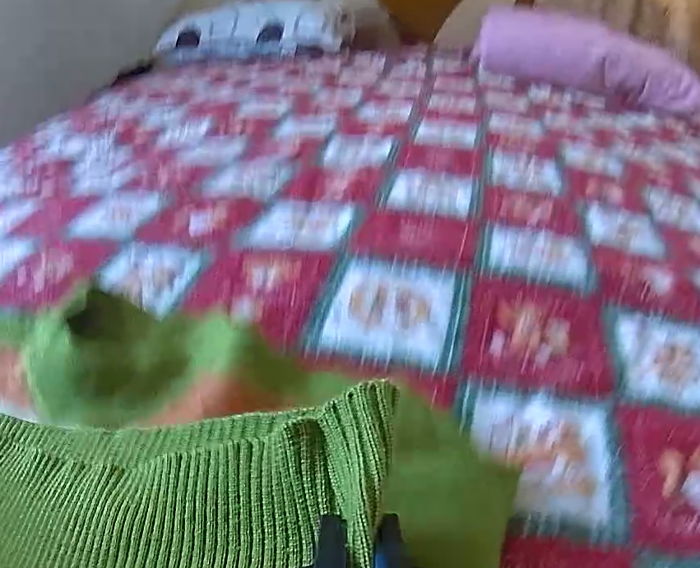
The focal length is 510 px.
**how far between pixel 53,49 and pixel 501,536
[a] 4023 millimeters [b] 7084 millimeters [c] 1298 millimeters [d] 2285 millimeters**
[d] 2285 millimeters

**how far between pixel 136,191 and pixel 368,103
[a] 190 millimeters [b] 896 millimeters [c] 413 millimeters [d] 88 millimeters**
[c] 413 millimeters

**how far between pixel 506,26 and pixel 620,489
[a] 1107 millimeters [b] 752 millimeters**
[a] 1107 millimeters

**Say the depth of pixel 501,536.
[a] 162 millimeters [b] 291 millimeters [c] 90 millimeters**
[a] 162 millimeters

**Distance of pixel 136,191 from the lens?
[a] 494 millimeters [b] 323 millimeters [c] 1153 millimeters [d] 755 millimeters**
[a] 494 millimeters

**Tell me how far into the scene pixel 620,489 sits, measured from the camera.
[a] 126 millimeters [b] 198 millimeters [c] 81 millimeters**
[b] 198 millimeters

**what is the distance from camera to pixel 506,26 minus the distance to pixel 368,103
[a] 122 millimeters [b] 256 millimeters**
[b] 256 millimeters

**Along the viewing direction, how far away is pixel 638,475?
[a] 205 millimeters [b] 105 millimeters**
[a] 205 millimeters

